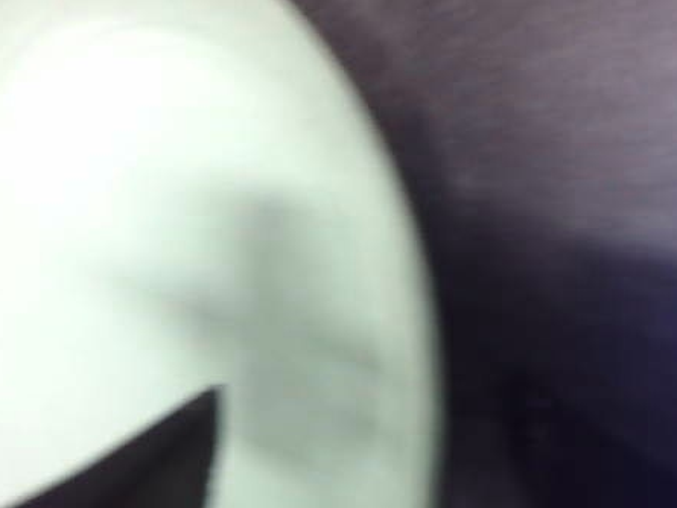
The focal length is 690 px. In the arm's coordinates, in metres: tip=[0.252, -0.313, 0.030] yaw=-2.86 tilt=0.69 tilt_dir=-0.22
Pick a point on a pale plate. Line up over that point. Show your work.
Pale plate: pixel (98, 206)
Where the gripper would land: (399, 393)
Offset right in the image ≈ -0.092 m
Offset up in the image ≈ 0.041 m
Image right, in the arm's axes = (cos(yaw), sin(yaw)) = (cos(-2.86), sin(-2.86)) = (-0.961, -0.278)
Image up, in the arm's axes = (-sin(yaw), cos(yaw)) = (0.278, -0.961)
Move = offset right × image right + offset up × image up = -0.092 × (-0.961, -0.278) + 0.041 × (0.278, -0.961) = (0.100, -0.014) m
New position = tip + move = (0.252, -0.313) + (0.100, -0.014) = (0.352, -0.327) m
Length of the move = √(0.100² + (-0.014)²) = 0.101 m
Lined up before the move (within 0.02 m)? 0.101 ≥ 0.02, so no
